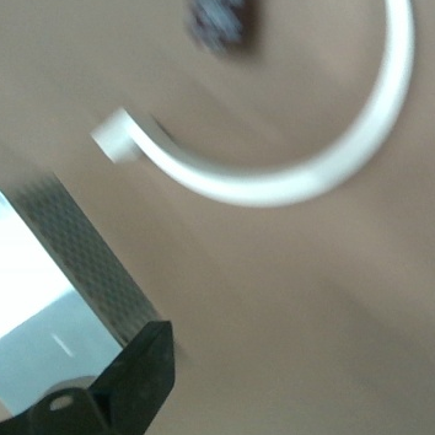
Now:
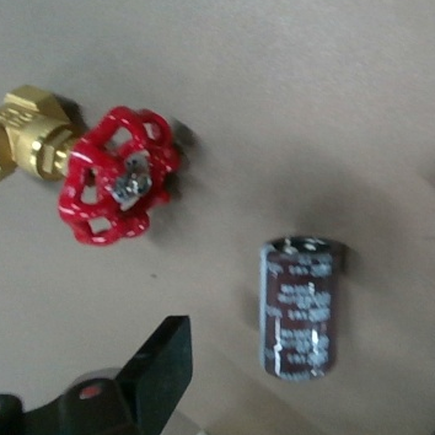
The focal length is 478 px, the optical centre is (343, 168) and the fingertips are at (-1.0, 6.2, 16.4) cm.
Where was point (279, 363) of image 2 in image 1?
[203, 37]
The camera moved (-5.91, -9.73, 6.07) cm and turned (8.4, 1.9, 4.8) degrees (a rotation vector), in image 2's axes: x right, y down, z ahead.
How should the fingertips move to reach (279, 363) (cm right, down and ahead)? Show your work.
Same point in image 1: (203, 37)
Lens distortion: small
Without the rotation = (203, 37) rotated by (-8.4, -1.9, -4.8) degrees = (182, 121)
Parallax in y = 121 - 363 = -242 px
Pixels from centre = 121 - 168 = -47 px
Depth = (focal length · move down - pixels from centre · move ahead) / parallax = (478 · (-9.73) - (-47) · 6.07) / (-242) = (-4650.94 - (-285.29)) / (-242) = -4365.65 / (-242) = 18.0 cm
Right of the camera = (x - centre x) · depth / focal length = (279 - 343) · 18.0 / 478 = -2.4 cm
Down from the camera = (y - centre y) · depth / focal length = (363 - 168) · 18.0 / 478 = 7.3 cm
From the fingertips = (right, down, depth) - fingertips = (-2.4, 7.3, 18.0) - (-1.0, 6.2, 16.4) = (-1.4, 1.1, 1.6) cm
Between the fingers? maybe
